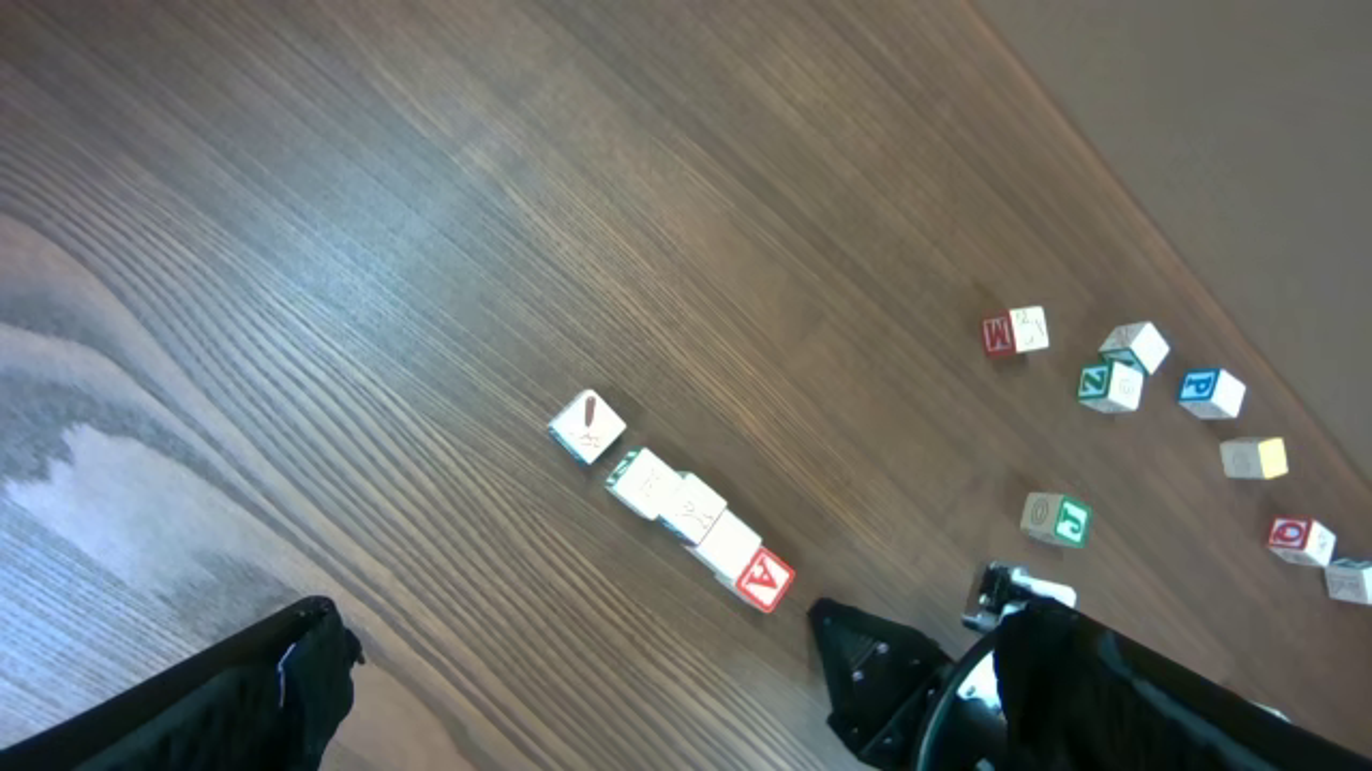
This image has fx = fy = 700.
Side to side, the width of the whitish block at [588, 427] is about 3.1 cm.
